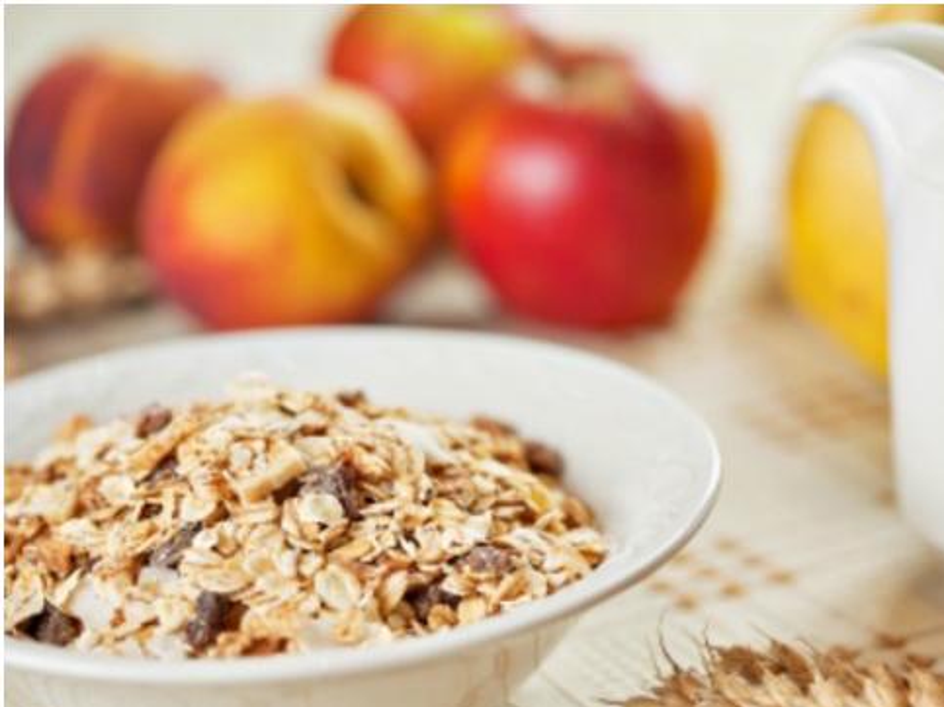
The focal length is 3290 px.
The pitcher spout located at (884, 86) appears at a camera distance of 26.3 inches.
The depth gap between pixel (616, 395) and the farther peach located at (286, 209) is 5.2 inches.
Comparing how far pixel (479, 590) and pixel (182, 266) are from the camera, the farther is pixel (182, 266).
